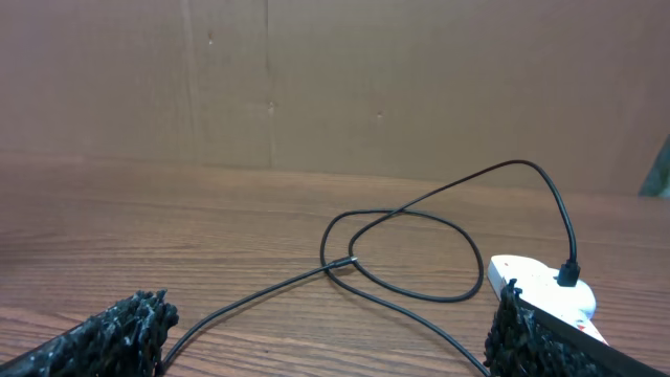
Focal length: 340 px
Prompt: How far to the left or right of where the gripper is pointing is the connector at (568, 272)?
Response: Right 199 millimeters.

Prompt: What is the projected distance from the fingertips to the connector at (568, 272) along the approach direction?
Response: 158 millimeters.

Prompt: how far from the white adapter are the gripper tips right now
Response: 276 millimeters.

